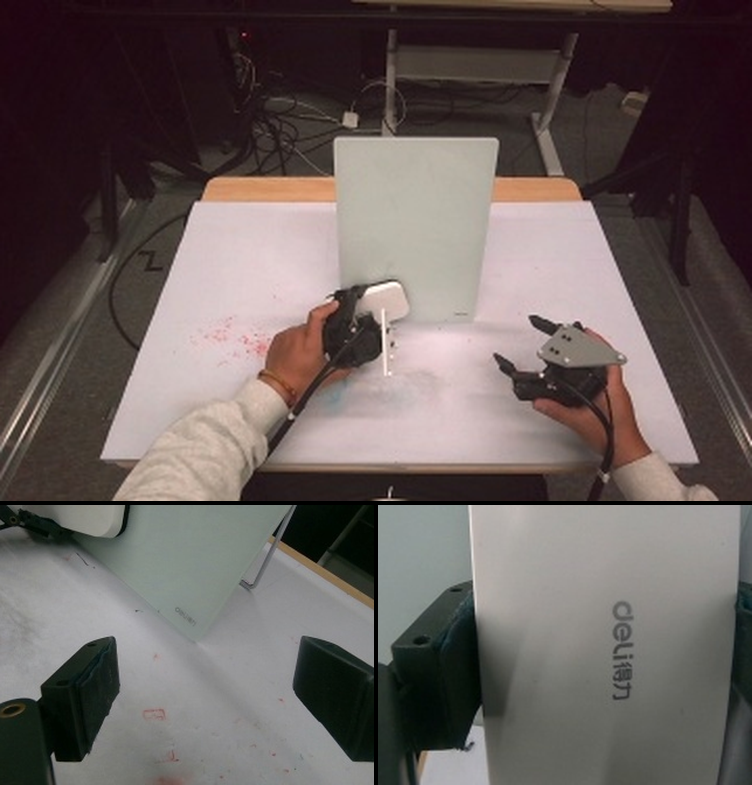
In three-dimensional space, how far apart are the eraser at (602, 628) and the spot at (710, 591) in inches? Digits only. 1.1
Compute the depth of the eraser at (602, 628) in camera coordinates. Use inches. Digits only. 3.3
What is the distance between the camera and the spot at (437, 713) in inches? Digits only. 2.9
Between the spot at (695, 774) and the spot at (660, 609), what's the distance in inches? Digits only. 1.8
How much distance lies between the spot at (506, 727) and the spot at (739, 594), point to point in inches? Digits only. 2.6
